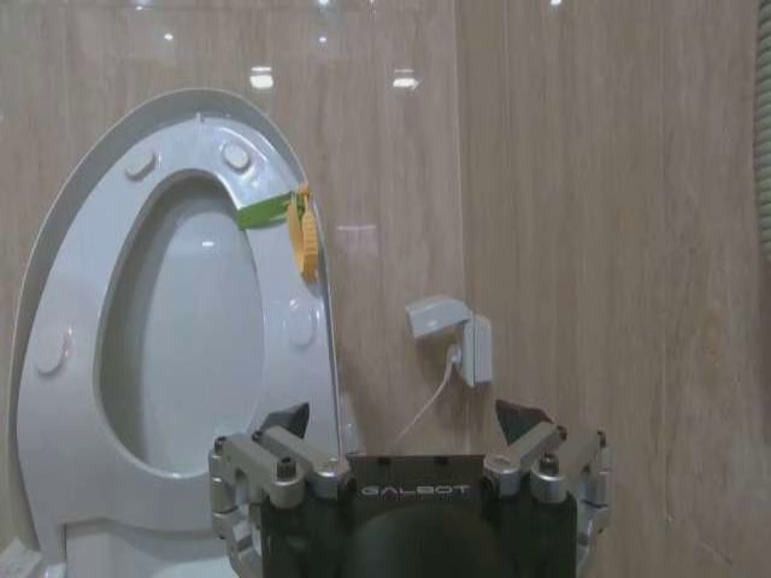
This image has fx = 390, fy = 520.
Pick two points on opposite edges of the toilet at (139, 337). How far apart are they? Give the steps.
True size ≈ 36.4 cm
Edges: (14, 347), (330, 323)
Size in pixels = √((330 − 14)² + (347 − 323)²) = 317 px
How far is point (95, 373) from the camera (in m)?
0.45
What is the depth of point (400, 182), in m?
0.80
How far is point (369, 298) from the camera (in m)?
0.79
